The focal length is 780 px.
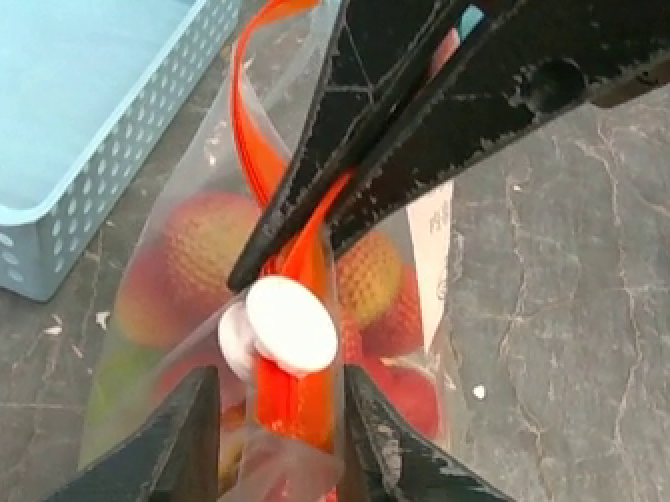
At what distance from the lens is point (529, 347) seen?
1.457ft

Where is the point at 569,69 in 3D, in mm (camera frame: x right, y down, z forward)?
(31, -24, 106)

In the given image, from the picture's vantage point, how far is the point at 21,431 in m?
0.357

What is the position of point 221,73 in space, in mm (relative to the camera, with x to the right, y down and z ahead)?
(-78, -121, 533)

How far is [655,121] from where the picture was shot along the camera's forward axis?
0.590 meters

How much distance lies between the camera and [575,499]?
0.394m

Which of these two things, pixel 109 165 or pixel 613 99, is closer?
pixel 613 99

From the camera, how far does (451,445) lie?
398 millimetres

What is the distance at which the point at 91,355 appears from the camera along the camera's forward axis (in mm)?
388

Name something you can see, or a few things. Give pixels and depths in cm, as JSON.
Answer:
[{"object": "slider", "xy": [293, 325], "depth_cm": 11.3}]

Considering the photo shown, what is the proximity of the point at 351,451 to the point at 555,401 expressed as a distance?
340 mm

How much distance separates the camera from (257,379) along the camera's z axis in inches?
4.39

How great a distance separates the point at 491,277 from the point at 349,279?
0.305 m

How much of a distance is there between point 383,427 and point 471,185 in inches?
16.40

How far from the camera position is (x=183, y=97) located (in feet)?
1.629

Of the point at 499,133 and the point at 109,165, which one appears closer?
the point at 499,133

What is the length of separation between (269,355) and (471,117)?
1.80 inches

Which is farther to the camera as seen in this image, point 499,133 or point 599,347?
point 599,347
